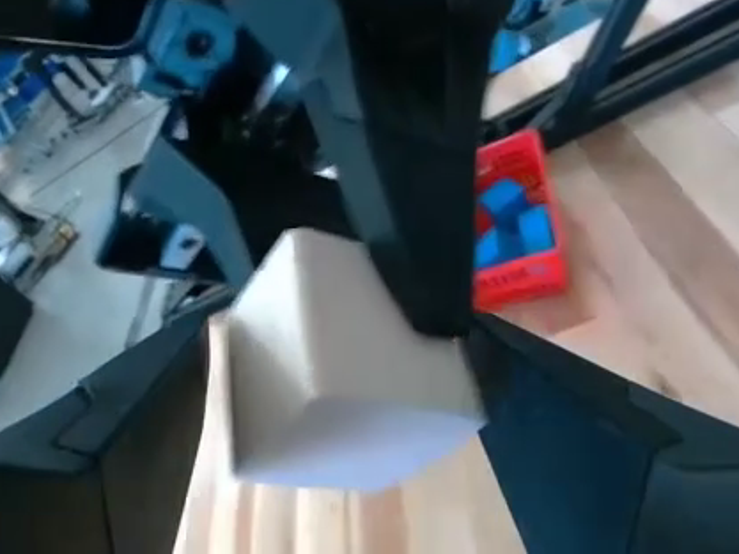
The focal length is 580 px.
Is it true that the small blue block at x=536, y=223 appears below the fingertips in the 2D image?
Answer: No.
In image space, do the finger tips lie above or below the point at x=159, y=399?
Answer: Above.
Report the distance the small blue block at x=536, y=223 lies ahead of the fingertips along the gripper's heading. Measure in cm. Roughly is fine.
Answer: 36 centimetres.
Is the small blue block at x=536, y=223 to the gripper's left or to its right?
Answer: Right.
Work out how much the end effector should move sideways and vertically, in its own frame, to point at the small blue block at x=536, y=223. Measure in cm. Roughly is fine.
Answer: Right by 19 centimetres, then down by 9 centimetres.
